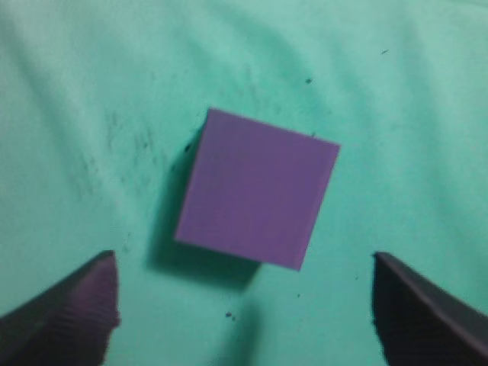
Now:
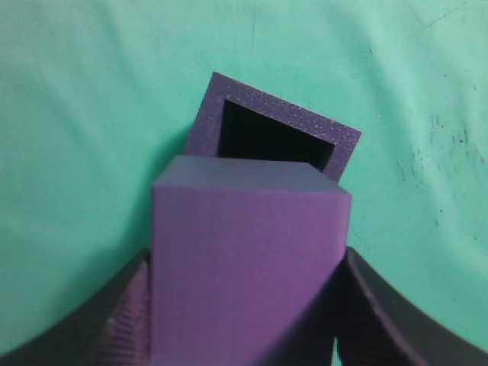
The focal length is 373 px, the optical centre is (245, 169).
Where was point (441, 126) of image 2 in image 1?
[120, 127]
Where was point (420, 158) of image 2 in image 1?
[96, 169]
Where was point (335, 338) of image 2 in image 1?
on the gripper
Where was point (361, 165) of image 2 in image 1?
[23, 180]
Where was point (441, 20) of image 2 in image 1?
out of view
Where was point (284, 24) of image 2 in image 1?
out of view
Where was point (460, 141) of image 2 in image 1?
[145, 145]
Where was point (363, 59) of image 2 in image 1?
[7, 37]
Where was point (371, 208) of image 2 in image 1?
[44, 237]
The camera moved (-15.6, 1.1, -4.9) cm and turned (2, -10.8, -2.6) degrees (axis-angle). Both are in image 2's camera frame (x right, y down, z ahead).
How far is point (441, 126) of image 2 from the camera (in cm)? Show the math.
Match in image 1: (120, 127)
Lens distortion: small
Without the rotation = (120, 127) rotated by (-2, 10.8, 2.6) degrees = (196, 138)
Parallax in x = 196 - 441 = -245 px
Pixels from centre = 196 - 245 = -49 px
Depth = (focal length × move right - pixels from centre × move ahead) / parallax = (373 × (-15.6) - (-49) × (-4.9)) / (-245) = (-5818.8 - 240.1) / (-245) = -6058.9 / (-245) = 24.7 cm
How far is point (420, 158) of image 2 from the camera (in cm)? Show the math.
Match in image 1: (96, 169)
Lens distortion: small
Without the rotation = (96, 169) rotated by (-2, 10.8, 2.6) degrees = (172, 177)
Parallax in x = 172 - 420 = -248 px
Pixels from centre = 172 - 245 = -73 px
Depth = (focal length × move right - pixels from centre × move ahead) / parallax = (373 × (-15.6) - (-73) × (-4.9)) / (-248) = (-5818.8 - 357.7) / (-248) = -6176.5 / (-248) = 24.9 cm
